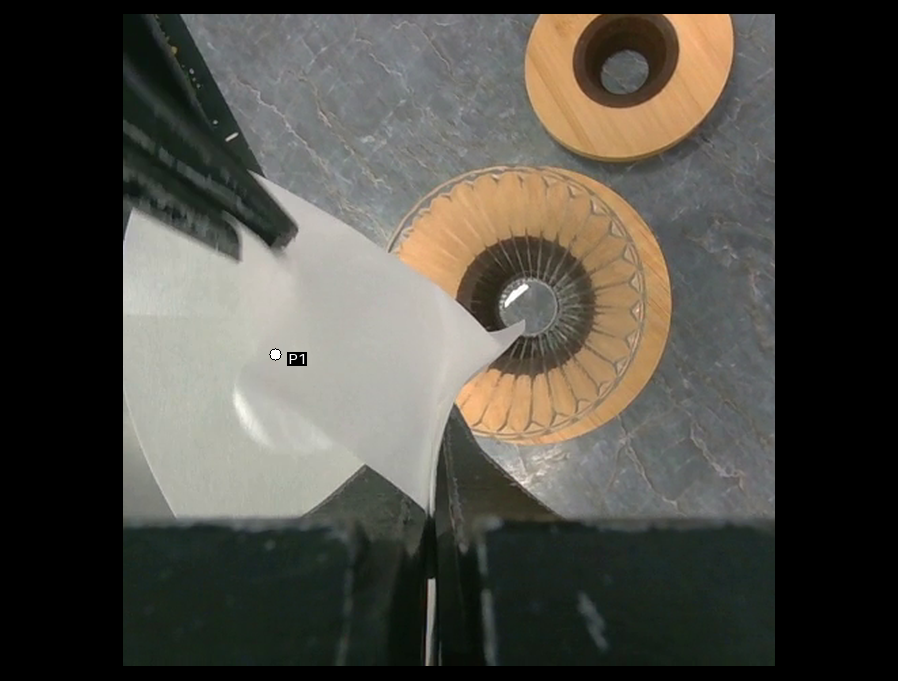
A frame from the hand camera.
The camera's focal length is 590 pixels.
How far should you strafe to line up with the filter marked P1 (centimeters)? left 3.5 cm
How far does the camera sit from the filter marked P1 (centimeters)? 13.2 cm
